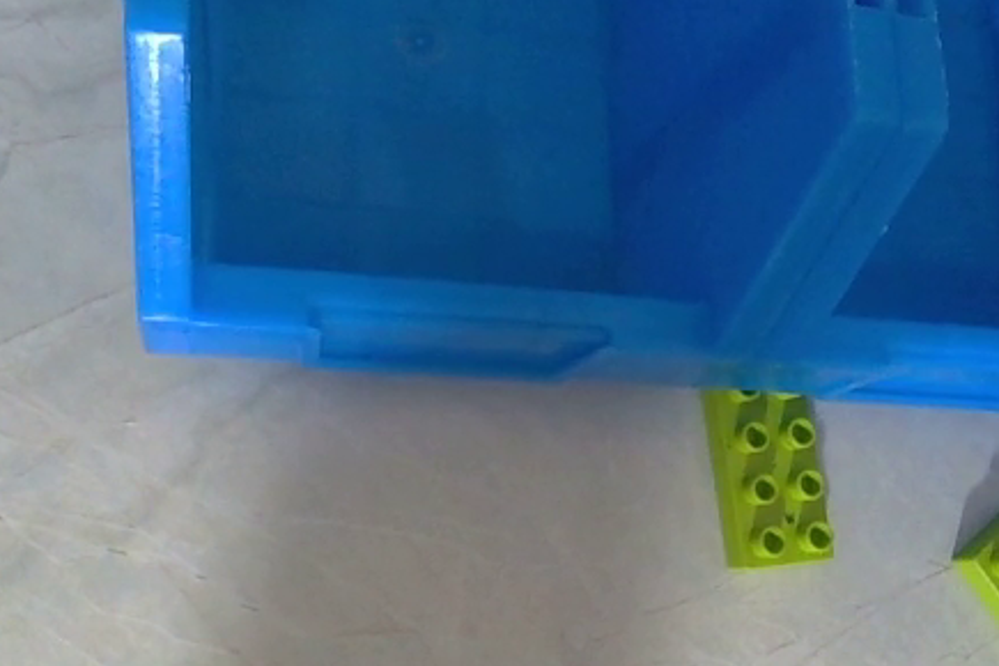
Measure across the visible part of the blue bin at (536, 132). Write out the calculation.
Real size ~ 16.3 cm
Edges: (132, 134), (942, 134)
Size in pixels = 942 - 132 = 810 px
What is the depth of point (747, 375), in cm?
25.5
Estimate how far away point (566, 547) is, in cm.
26.9
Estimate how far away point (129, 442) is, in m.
0.249
